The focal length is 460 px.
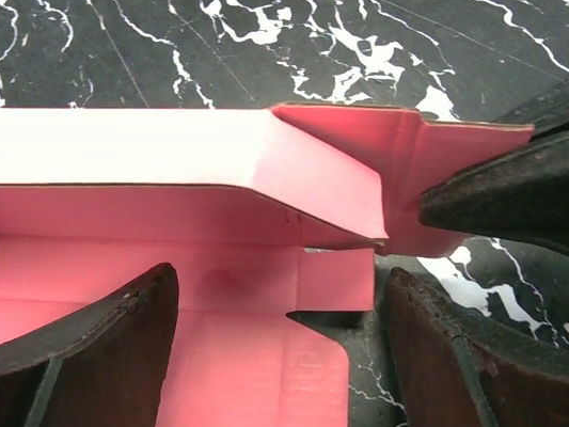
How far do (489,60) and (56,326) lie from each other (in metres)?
0.19

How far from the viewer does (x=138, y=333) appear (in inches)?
4.20

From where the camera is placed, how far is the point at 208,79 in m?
0.20

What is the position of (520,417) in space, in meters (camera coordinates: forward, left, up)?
(0.061, -0.032, -0.028)

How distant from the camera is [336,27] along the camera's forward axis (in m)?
0.21

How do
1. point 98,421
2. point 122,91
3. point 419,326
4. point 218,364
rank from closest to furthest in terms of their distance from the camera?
point 98,421
point 419,326
point 218,364
point 122,91

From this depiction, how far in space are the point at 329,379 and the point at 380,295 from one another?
1.33 inches

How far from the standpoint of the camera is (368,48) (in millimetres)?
204

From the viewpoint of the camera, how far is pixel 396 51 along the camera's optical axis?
20.2cm

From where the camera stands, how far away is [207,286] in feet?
0.54

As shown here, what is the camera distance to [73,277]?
0.555 ft

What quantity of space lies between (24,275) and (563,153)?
17.4cm

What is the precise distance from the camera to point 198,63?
206 mm

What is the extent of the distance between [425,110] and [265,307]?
103mm

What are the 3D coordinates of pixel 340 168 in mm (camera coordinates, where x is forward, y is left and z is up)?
(95, -11, 9)

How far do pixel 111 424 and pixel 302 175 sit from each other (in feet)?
0.20

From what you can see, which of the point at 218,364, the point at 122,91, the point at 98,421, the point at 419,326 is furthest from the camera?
the point at 122,91

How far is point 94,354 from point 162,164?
0.04m

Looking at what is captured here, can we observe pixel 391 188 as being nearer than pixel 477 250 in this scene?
Yes

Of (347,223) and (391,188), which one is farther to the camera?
(391,188)

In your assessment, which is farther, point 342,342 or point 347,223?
point 342,342

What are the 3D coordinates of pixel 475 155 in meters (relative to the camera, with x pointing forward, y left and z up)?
(0.098, -0.041, 0.012)

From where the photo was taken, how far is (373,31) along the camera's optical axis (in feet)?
0.68
